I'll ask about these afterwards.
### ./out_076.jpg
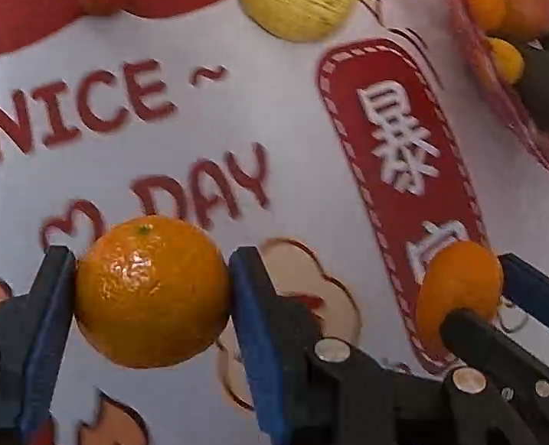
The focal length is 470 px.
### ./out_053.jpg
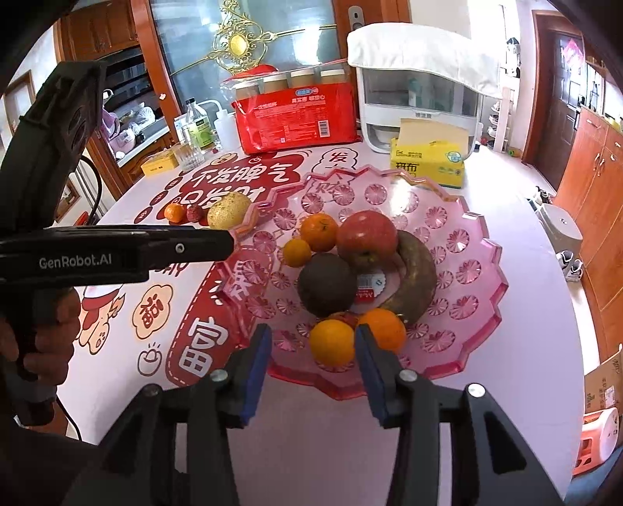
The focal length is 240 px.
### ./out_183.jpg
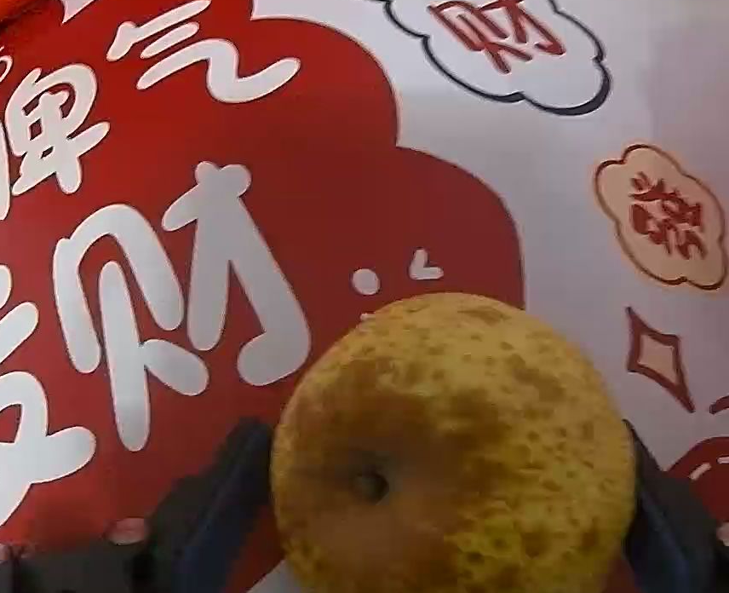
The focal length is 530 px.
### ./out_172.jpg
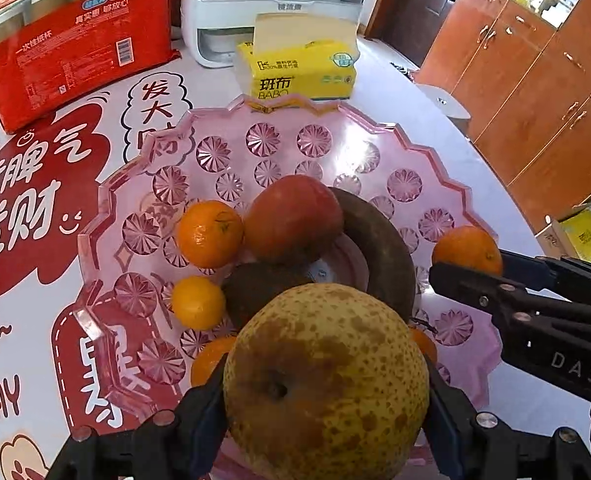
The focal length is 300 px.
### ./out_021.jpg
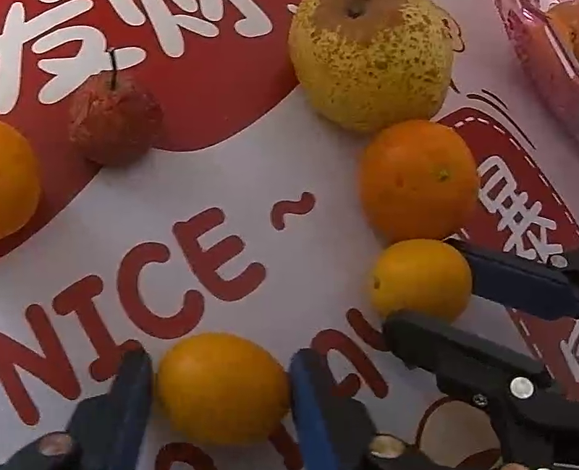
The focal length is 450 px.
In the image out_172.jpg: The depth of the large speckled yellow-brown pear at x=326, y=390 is 0.06 metres.
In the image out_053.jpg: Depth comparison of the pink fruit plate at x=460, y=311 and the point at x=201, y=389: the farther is the pink fruit plate at x=460, y=311.
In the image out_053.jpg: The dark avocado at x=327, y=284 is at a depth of 0.20 metres.
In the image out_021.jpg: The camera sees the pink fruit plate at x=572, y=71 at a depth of 0.17 metres.
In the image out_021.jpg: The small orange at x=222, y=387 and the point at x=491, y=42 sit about 0.29 metres from each other.
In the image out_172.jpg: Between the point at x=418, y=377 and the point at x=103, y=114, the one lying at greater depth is the point at x=103, y=114.
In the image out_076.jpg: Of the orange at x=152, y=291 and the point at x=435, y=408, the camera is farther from the orange at x=152, y=291.
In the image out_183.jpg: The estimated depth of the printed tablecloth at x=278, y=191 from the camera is 0.15 metres.
